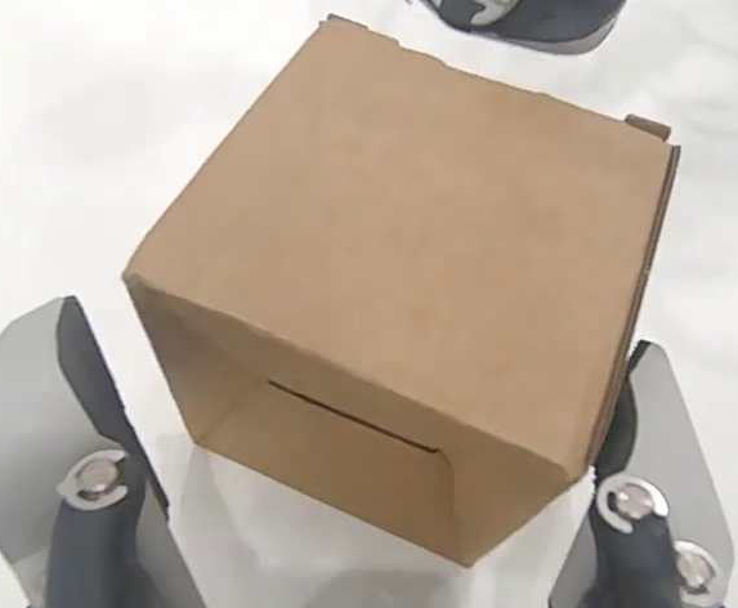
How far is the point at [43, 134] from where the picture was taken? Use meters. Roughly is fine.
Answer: Estimated at 0.23 m.
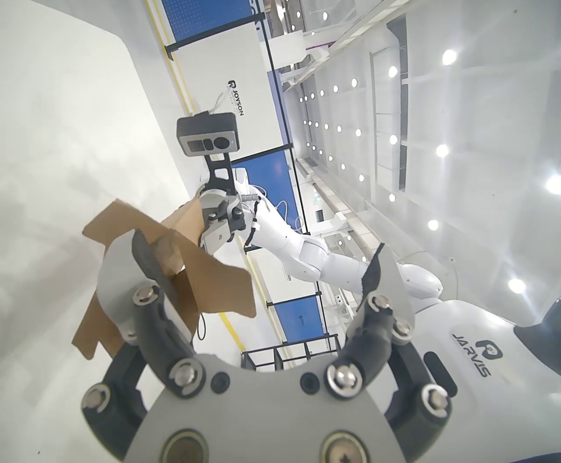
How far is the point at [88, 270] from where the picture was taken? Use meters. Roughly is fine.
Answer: Estimated at 0.26 m.
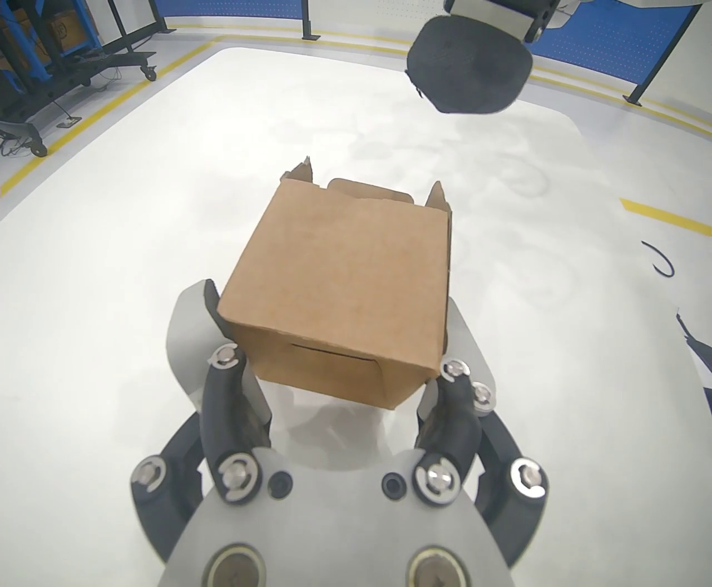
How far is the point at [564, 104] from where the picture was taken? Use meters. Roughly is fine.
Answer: Estimated at 1.90 m.
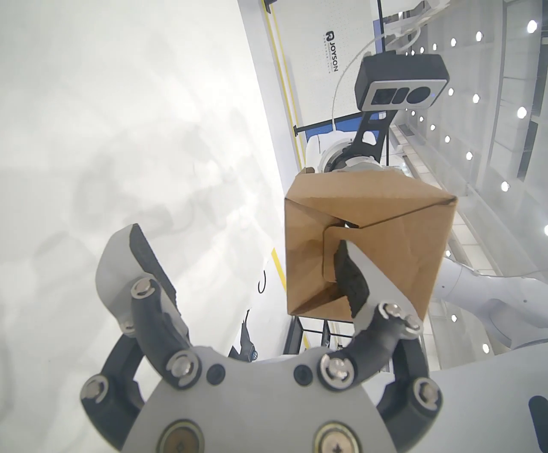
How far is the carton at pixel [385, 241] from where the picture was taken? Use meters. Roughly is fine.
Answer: Estimated at 0.11 m.
